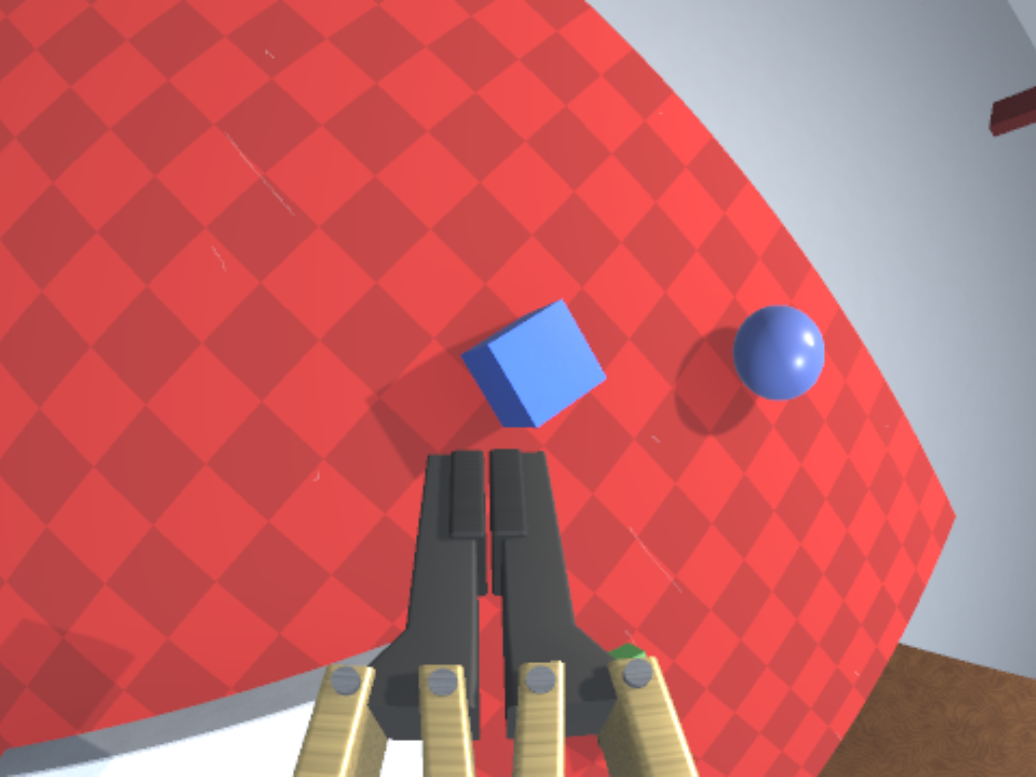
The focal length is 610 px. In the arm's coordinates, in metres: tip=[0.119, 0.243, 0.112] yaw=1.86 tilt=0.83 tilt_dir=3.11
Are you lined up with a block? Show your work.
Block: at (534, 367)
Going straight down, the gripper lands at: (404, 459)
Gap right in the image ≈ 0.037 m
Gap up in the image ≈ 0.031 m
Image right, in the arm's axes = (cos(yaw), sin(yaw)) = (cos(1.86), sin(1.86)) = (-0.285, 0.958)
Image up, in the arm's axes = (-sin(yaw), cos(yaw)) = (-0.958, -0.285)
Move = gap right × image right + gap up × image up = 0.037 × (-0.285, 0.958) + 0.031 × (-0.958, -0.285) = (-0.040, 0.027) m
Target = tip + move = (0.119, 0.243) + (-0.040, 0.027) = (0.079, 0.270) m
Length of the move = √((-0.040)² + 0.027²) = 0.048 m
Lined up (within 0.02 m)? 0.048 ≥ 0.02, so no
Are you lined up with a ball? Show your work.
Ball: at (778, 352)
Going straight down, the gripper lands at: (404, 459)
Gap right in the image ≈ 0.148 m
Gap up in the image ≈ 0.036 m
Image right, in the arm's axes = (cos(yaw), sin(yaw)) = (cos(1.86), sin(1.86)) = (-0.285, 0.958)
Image up, in the arm's axes = (-sin(yaw), cos(yaw)) = (-0.958, -0.285)
Move = gap right × image right + gap up × image up = 0.148 × (-0.285, 0.958) + 0.036 × (-0.958, -0.285) = (-0.077, 0.132) m
Target = tip + move = (0.119, 0.243) + (-0.077, 0.132) = (0.042, 0.375) m
Length of the move = √((-0.077)² + 0.132²) = 0.153 m
Lined up (within 0.02 m)? 0.153 ≥ 0.02, so no
